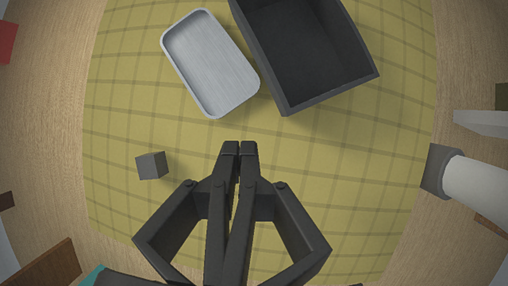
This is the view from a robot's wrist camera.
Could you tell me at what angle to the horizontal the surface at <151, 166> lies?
About 1°
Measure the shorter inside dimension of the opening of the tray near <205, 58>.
About 7.0 cm
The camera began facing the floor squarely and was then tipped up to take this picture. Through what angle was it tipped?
About 8°
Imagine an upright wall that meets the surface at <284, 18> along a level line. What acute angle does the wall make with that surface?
About 90°
